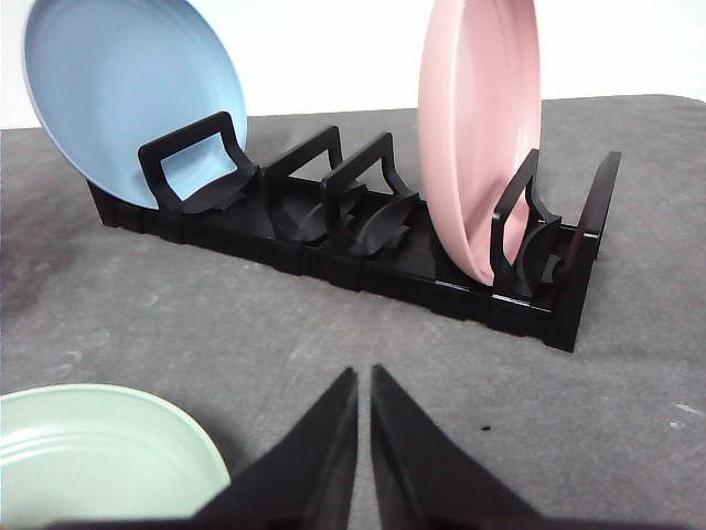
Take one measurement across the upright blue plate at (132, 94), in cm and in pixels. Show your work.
True span ≈ 19.0 cm
Edges: (32, 104), (244, 104)
Apparent span = 244 - 32 = 212 px
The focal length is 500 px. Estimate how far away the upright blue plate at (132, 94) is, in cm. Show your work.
Distance from the camera = focal length × true span / apparent span = 500 × 19.0 / 212 = 44.8 cm
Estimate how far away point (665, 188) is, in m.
0.452
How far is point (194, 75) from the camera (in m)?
0.474
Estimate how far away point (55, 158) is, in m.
0.594
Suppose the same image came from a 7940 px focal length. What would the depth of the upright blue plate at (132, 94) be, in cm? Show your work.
Distance from the camera = focal length × true span / apparent span = 7940 × 19.0 / 212 = 711.6 cm
